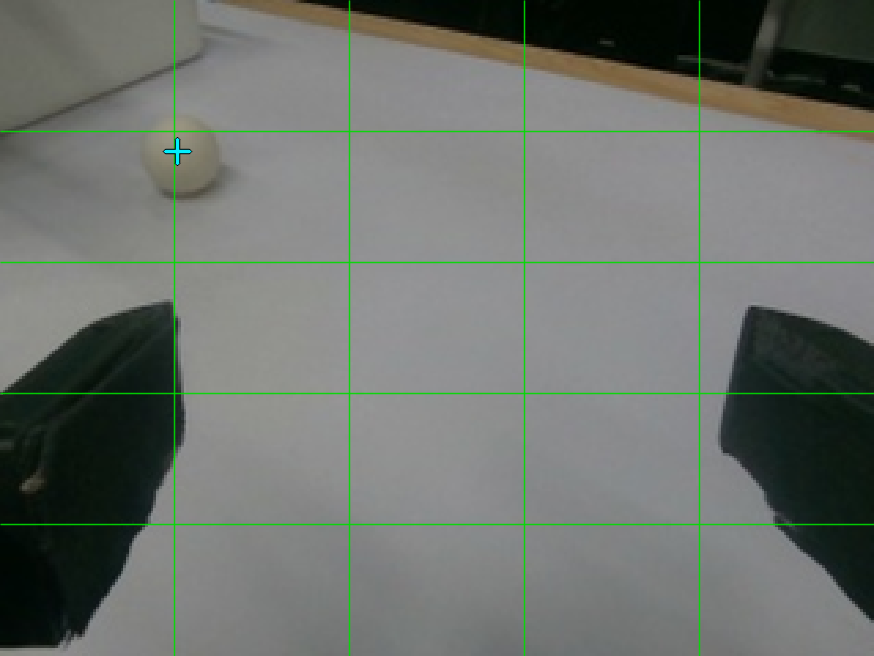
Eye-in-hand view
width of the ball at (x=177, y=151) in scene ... 38 millimeters
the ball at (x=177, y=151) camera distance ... 315 millimeters
